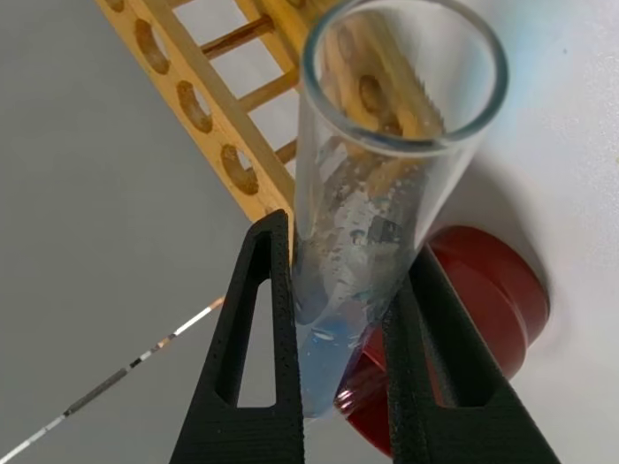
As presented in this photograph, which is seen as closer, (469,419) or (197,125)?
(469,419)

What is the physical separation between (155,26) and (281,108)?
0.462 ft

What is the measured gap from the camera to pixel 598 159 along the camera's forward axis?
208mm

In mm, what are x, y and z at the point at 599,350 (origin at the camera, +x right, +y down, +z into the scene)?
(130, 53, 259)

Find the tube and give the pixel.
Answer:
(378,160)

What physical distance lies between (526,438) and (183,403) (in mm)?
354

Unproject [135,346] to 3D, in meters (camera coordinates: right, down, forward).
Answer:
(-0.122, 0.080, 0.391)

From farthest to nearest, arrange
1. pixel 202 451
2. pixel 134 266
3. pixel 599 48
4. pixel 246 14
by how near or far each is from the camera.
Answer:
pixel 134 266 → pixel 246 14 → pixel 599 48 → pixel 202 451

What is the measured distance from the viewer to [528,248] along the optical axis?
257 millimetres

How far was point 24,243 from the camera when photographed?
1.236 feet

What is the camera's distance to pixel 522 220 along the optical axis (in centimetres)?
25.1

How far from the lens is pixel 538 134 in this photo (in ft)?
0.72

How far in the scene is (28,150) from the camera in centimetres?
39.0

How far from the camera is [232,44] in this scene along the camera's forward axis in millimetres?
267

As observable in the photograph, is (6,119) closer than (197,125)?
No

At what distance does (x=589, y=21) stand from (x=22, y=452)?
0.38 metres

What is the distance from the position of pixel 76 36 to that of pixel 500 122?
0.33 m

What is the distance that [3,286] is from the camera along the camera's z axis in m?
0.37

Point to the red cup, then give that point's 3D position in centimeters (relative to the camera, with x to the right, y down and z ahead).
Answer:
(485,292), at (7.5, 2.6, 24.6)
